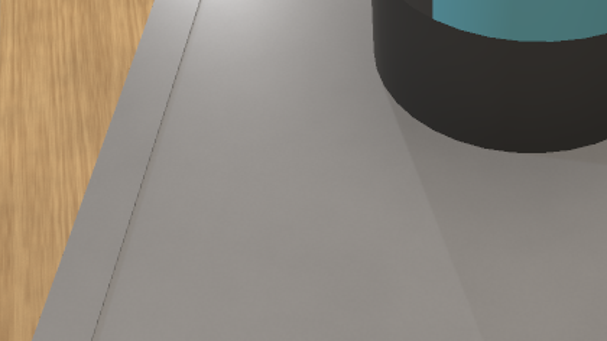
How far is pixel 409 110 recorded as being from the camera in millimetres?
325

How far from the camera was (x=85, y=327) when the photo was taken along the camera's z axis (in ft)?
0.934

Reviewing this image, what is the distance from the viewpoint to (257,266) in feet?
0.964

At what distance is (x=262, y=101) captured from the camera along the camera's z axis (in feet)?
1.097

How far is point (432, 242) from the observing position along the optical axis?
29.5cm
